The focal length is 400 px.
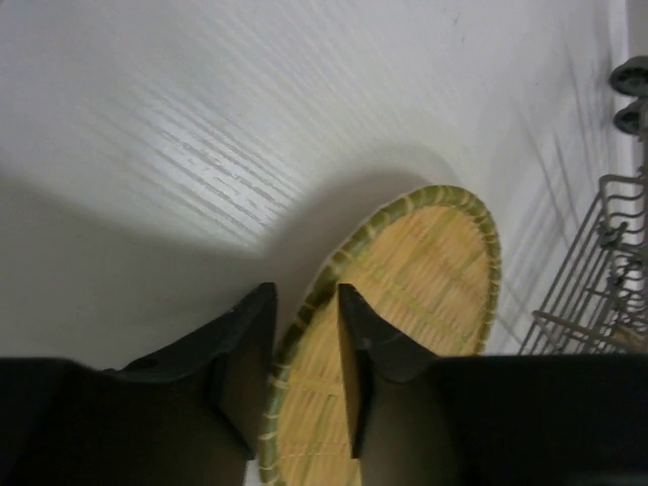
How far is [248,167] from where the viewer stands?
0.130 meters

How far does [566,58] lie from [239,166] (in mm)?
258

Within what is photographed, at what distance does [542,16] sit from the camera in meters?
0.228

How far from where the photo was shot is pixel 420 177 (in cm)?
19.4

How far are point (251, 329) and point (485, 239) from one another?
0.562 feet

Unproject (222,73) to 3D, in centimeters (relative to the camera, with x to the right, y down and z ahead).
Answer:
(-3.0, -5.1, 11.5)

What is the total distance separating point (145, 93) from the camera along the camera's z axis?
0.103m

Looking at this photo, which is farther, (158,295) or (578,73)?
(578,73)

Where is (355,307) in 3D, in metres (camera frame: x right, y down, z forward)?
(0.009, 0.017, 0.114)

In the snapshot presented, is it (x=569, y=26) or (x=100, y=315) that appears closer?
(x=100, y=315)

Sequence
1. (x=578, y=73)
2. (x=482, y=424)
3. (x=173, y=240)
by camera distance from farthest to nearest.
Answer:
(x=578, y=73) > (x=173, y=240) > (x=482, y=424)

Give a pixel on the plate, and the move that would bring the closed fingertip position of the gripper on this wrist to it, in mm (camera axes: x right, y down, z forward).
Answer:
(425, 274), offset (57, -3, 52)

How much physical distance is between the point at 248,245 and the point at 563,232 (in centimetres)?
34.2

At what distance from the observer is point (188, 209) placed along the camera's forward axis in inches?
4.73

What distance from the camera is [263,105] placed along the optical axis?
0.416 ft

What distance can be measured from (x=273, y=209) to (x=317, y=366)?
0.066m

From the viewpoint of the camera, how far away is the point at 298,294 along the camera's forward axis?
0.161 meters

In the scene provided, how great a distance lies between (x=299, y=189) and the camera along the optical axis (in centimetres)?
14.6
